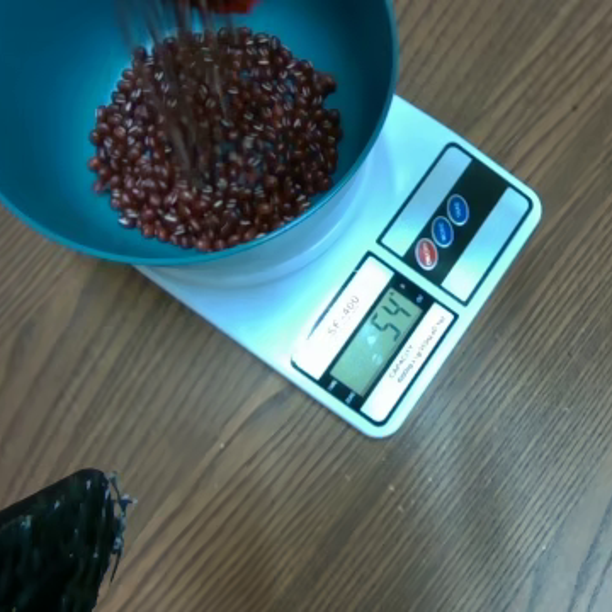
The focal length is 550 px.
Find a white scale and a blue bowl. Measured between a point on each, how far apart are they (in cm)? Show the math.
White scale: pixel (351, 300), depth ≈ 27.0 cm
Blue bowl: pixel (36, 50), depth ≈ 23.4 cm
Offset in the image plane ≈ 17.0 cm
Depth offset = 27.0 - 23.4 = 3.6 cm
Distance = sqrt(offset in the image plane^2 + depth offset^2) = sqrt(17.0^2 + 3.6^2) = 17.4 cm
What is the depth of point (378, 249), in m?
0.28
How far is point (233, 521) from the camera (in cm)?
27.0
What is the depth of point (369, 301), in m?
0.27
